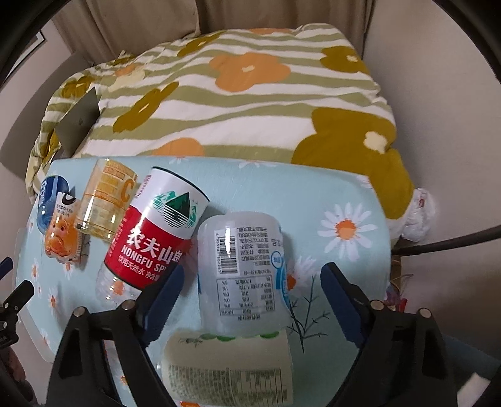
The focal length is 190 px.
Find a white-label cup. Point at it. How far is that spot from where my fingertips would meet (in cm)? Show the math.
Where the fingertips would meet: pixel (252, 266), depth ≈ 12.9 cm
White-label cup: pixel (243, 272), depth ≈ 10.3 cm
Ahead = object depth - fingertip depth = 10.3 - 12.9 = -2.6 cm
Right of the fingertips ≈ -0.5 cm
Down from the fingertips ≈ -0.4 cm
Total distance = √(ahead² + right² + down²) = √((-2.6)² + (-0.5)² + (-0.4)²) = 2.7 cm
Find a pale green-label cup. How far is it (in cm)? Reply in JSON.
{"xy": [230, 366], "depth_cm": 8.5}
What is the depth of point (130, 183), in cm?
17.5
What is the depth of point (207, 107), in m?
0.475
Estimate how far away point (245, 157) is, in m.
0.326
